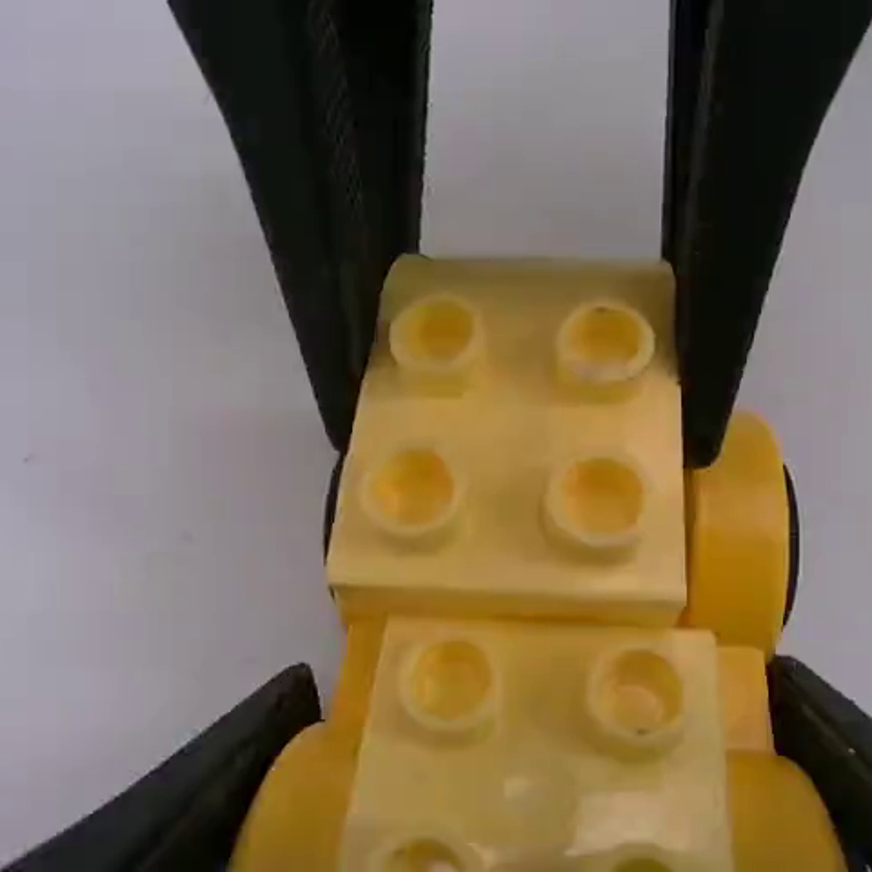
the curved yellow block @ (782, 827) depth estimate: 2.3 in
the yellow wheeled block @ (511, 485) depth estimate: 2.6 in
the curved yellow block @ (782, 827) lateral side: Right
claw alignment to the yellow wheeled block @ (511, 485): 0.1 in to the left, then 1.6 in up
